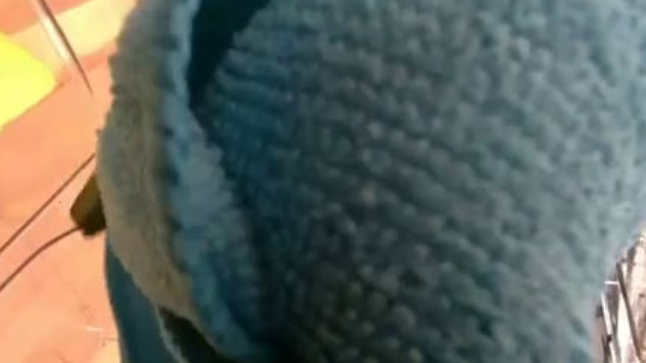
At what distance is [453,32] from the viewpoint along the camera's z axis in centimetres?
6.1

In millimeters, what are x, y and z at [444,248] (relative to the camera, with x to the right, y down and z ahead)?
(14, 8, 56)

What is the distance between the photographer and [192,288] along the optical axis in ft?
0.210

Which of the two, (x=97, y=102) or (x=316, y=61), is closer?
(x=316, y=61)

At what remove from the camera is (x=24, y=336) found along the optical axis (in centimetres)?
32.8

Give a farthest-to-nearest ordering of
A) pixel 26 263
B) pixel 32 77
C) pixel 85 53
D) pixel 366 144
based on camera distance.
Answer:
pixel 85 53, pixel 26 263, pixel 32 77, pixel 366 144

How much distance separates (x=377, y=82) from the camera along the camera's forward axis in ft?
0.204

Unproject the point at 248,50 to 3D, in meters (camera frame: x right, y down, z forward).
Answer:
(-0.011, -0.019, 0.071)

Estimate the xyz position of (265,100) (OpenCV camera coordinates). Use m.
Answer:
(-0.008, -0.011, 0.068)

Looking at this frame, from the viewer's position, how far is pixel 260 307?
0.216 ft

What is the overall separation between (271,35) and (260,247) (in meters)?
0.030

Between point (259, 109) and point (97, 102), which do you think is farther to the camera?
point (97, 102)

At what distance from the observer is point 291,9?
69 millimetres

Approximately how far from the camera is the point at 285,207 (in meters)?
0.065

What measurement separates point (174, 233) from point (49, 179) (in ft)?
1.099

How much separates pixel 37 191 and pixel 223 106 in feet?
1.073

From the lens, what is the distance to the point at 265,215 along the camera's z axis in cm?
6.7

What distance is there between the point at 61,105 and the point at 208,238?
349mm

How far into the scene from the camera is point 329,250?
61 millimetres

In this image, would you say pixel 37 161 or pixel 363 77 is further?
pixel 37 161

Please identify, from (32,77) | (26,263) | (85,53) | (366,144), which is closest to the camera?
(366,144)
